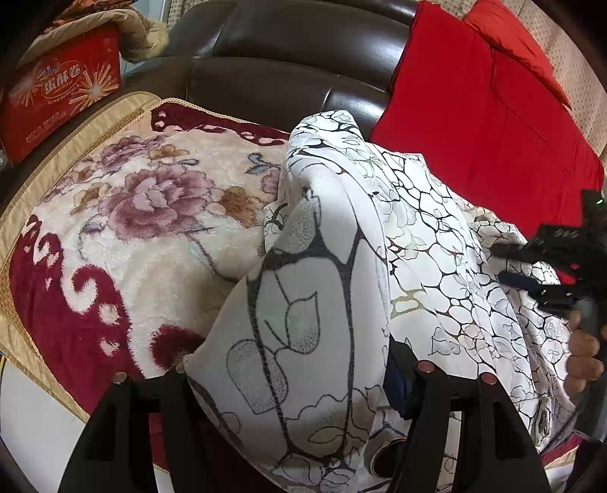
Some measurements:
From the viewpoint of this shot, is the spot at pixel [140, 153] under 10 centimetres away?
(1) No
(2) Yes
(1)
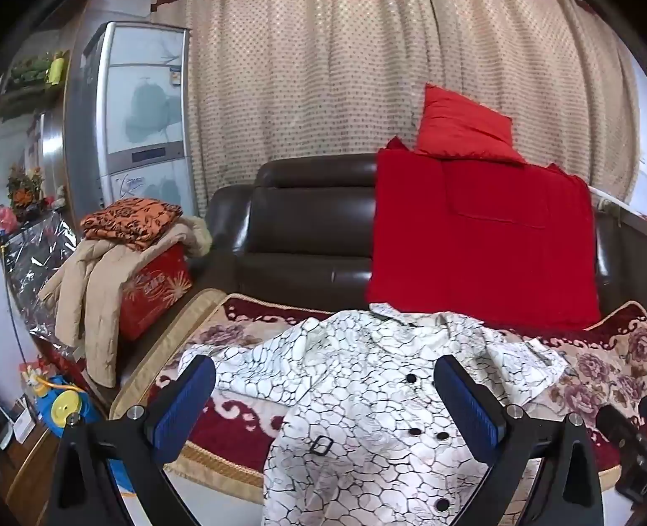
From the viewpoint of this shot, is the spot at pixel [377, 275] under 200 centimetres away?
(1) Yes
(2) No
(1)
